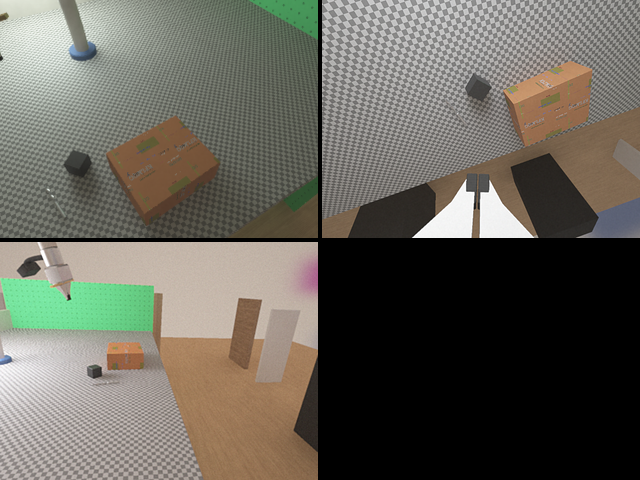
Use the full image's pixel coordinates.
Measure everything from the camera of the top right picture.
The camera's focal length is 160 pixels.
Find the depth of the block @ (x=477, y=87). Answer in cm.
33.1 centimeters
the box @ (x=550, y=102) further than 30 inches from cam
no
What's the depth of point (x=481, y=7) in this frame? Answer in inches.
11.3 inches
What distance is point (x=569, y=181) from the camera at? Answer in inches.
67.7 inches
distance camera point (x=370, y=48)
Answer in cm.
28.6 centimeters
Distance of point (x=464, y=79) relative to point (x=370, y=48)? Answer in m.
0.182 meters
